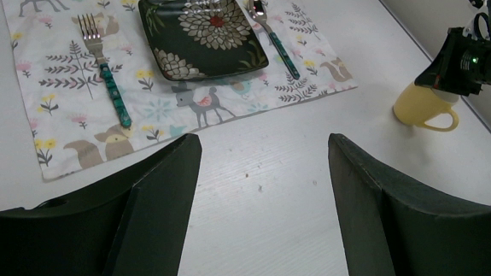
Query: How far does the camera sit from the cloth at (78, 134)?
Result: 0.441 m.
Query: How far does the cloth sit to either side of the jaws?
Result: Left: 0.256 m.
